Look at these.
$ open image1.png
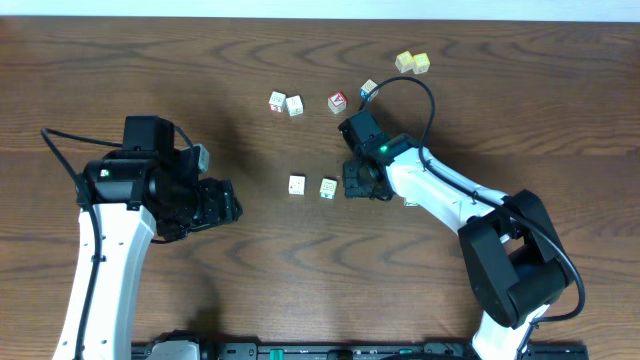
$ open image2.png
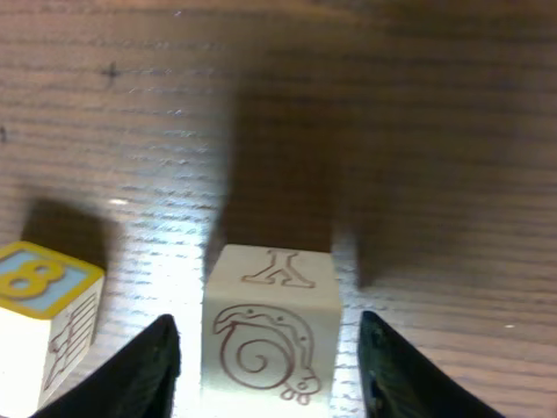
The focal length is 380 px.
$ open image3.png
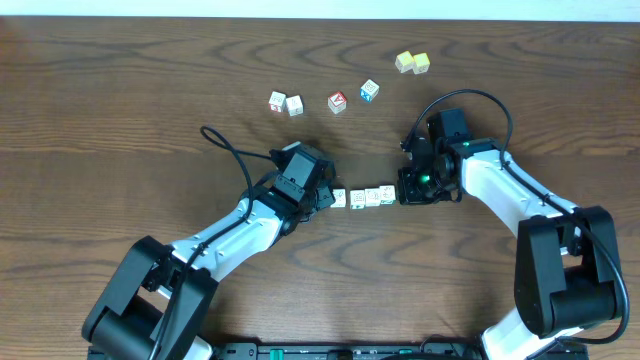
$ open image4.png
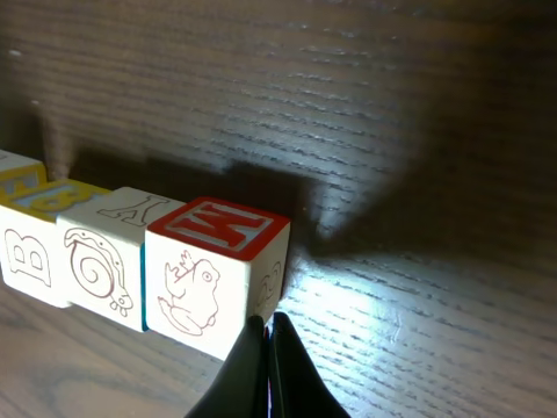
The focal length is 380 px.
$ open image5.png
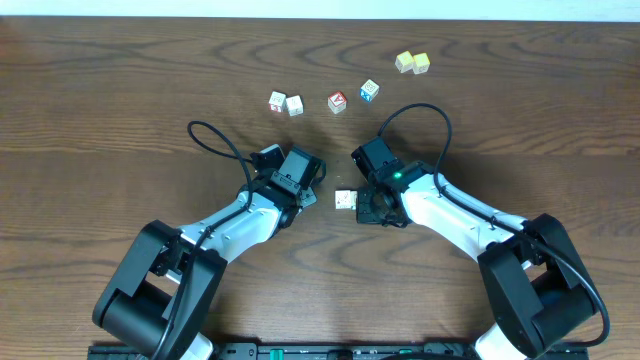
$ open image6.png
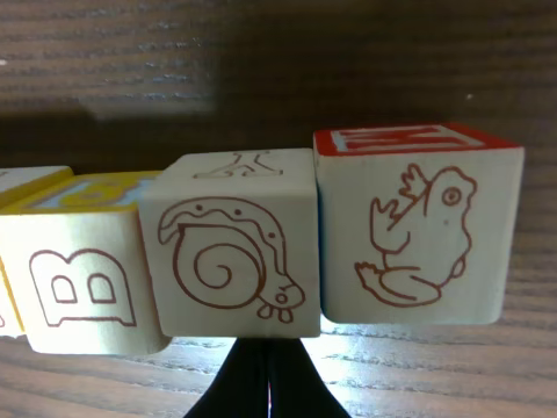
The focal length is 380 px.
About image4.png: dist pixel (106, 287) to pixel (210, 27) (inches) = 3
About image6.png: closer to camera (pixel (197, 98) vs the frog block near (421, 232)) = frog block near (421, 232)
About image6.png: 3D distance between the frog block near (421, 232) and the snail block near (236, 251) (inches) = 1
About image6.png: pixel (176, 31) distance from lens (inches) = 3
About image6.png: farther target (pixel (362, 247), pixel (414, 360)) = pixel (414, 360)
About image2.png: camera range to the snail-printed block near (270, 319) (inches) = 3
